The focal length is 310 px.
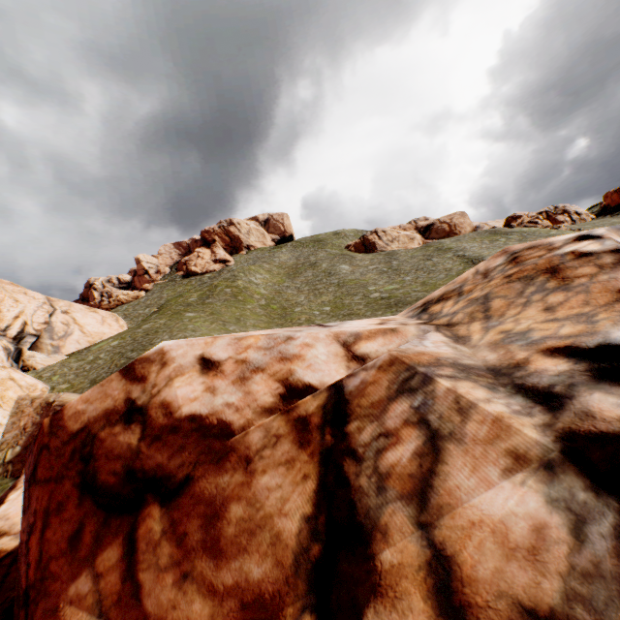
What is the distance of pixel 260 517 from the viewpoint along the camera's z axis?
3.24 metres

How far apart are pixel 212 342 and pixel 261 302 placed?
33.5 meters

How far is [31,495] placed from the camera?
4621 millimetres

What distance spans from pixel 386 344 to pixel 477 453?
7.40ft

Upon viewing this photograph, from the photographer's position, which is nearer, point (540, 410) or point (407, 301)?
point (540, 410)

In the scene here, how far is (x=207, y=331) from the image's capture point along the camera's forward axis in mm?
26484

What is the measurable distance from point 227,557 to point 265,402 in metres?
1.68

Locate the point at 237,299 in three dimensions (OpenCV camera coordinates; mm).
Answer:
(-8810, -1242, 37844)

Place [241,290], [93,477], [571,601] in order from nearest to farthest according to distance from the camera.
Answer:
1. [571,601]
2. [93,477]
3. [241,290]

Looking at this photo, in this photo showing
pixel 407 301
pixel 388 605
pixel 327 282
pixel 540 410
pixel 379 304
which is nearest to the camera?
pixel 388 605

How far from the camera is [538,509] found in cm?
225

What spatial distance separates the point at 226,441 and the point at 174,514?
928 millimetres

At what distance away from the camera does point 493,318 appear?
14.8 feet

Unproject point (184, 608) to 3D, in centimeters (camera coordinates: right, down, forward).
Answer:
(-123, 294, 305)

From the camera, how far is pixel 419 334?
16.1 feet

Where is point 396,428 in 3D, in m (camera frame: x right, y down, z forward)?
(0.88, 1.20, 3.14)

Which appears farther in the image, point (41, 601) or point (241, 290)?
point (241, 290)

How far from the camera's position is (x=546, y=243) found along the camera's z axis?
5637 mm

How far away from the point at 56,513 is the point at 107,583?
4.15 ft

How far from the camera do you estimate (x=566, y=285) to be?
421cm

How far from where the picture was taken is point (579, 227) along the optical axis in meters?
45.6

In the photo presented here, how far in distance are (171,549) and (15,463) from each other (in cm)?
1720

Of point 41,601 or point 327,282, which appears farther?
point 327,282
